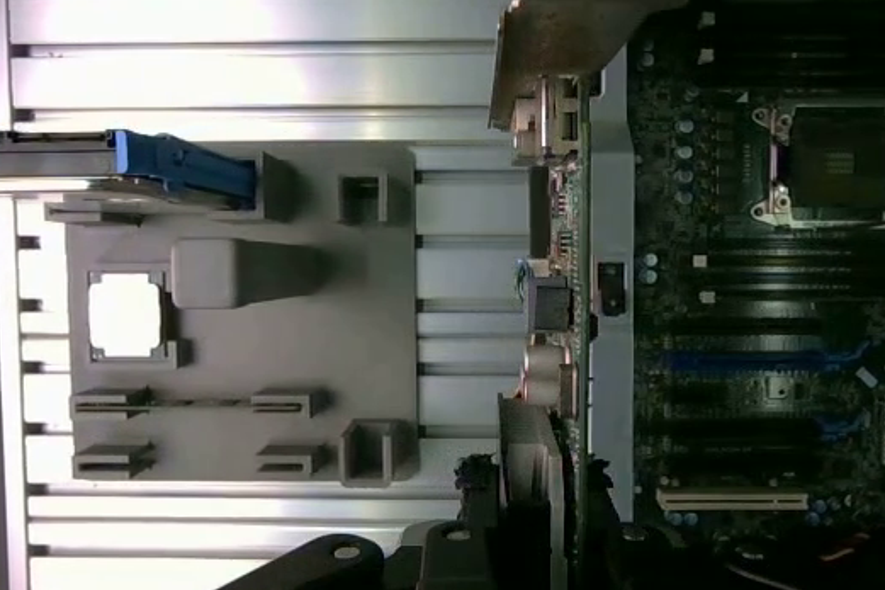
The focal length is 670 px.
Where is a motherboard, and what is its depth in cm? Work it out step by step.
Position in the image: (839, 298)
Edge pixels: (834, 8), (840, 528)
Size in the image = √((840 − 834)² + (528 − 8)²) = 520 px
True size ≈ 30.5 cm
Depth = focal length × true size ÷ size in the image = 670 × 30.5 ÷ 520 = 39.3 cm
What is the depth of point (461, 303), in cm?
41.5
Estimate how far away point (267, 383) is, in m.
0.415
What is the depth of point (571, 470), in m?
0.128
